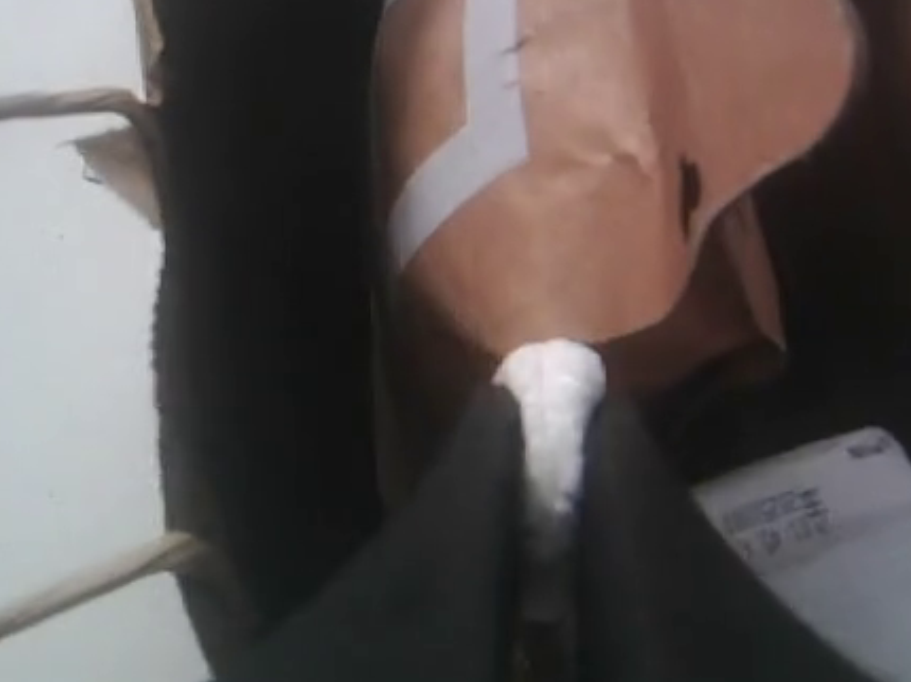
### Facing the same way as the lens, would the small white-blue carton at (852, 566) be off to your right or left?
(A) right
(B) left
A

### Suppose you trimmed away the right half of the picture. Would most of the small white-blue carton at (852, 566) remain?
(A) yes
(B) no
B

